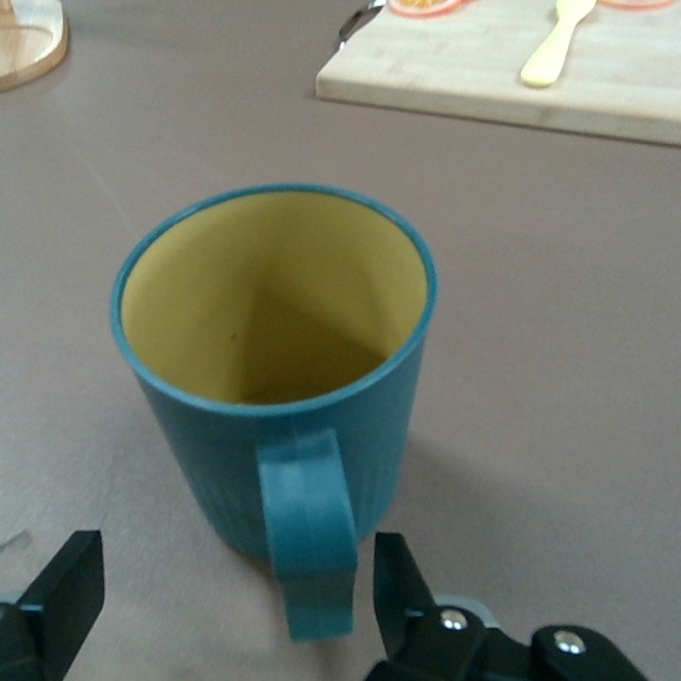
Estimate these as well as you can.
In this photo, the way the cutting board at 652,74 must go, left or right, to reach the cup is left.
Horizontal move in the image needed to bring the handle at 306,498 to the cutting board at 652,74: right.
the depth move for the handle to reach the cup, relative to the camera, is farther
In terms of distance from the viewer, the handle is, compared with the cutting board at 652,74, closer.
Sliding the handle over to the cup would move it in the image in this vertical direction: up.
